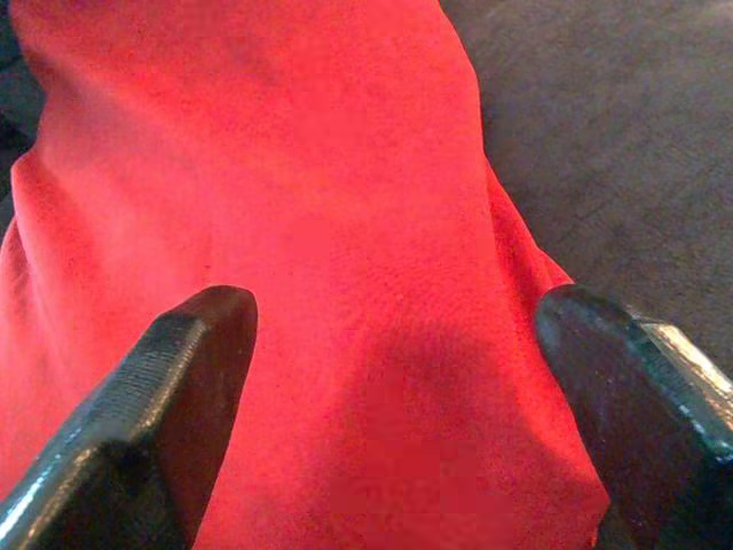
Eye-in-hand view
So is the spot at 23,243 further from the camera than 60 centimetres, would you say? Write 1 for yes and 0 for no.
0
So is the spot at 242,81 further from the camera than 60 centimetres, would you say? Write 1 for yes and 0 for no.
0
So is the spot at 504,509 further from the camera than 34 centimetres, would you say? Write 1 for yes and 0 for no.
0
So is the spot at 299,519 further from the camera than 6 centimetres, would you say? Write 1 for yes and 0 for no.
1
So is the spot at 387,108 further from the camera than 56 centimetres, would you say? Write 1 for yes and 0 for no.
0
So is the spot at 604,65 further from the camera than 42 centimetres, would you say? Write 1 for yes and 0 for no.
0
